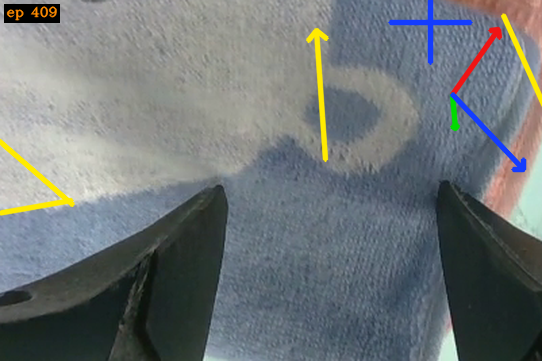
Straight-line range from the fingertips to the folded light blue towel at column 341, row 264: 1 inch.
